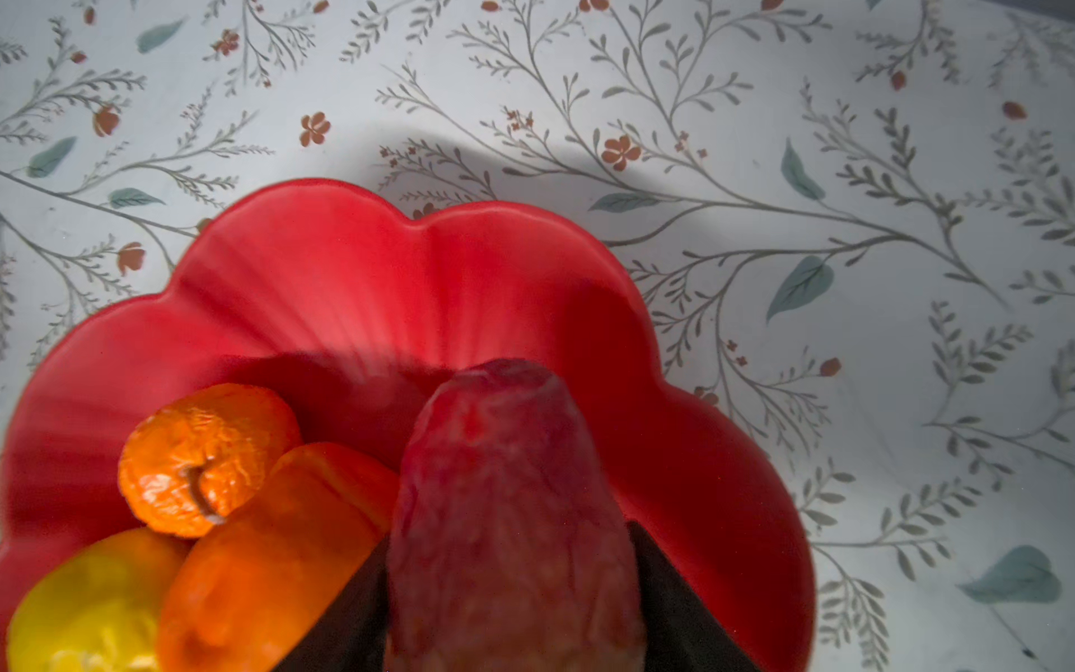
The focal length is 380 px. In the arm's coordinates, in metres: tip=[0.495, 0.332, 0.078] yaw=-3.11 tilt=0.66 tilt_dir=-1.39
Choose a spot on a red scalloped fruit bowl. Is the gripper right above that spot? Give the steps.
Red scalloped fruit bowl: at (378, 279)
Where the gripper would land: (514, 542)
Offset right in the image: about -0.051 m
Offset up in the image: about 0.073 m
Image right, in the arm's axes = (cos(yaw), sin(yaw)) = (cos(-3.11), sin(-3.11)) = (-1.000, -0.032)
Image up, in the arm's axes = (-sin(yaw), cos(yaw)) = (0.032, -1.000)
Move = offset right * image right + offset up * image up = -0.051 * (-1.000, -0.032) + 0.073 * (0.032, -1.000) = (0.053, -0.071) m
Goal = tip + move = (0.495, 0.332) + (0.053, -0.071) = (0.548, 0.261) m
Distance to move = sqrt(0.053^2 + (-0.071)^2) = 0.089 m
Lined up (within 0.02 m)? 0.089 >= 0.02, so no
